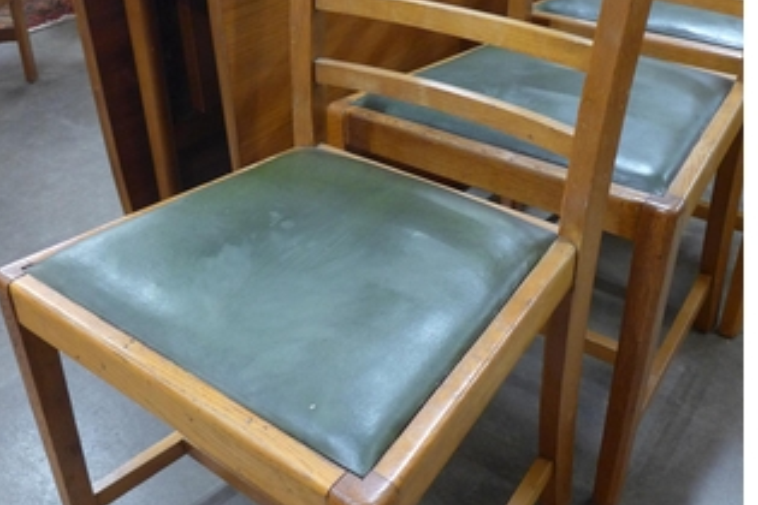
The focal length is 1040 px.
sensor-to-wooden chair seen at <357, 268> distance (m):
0.84
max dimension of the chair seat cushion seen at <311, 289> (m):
0.38
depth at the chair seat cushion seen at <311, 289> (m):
0.82
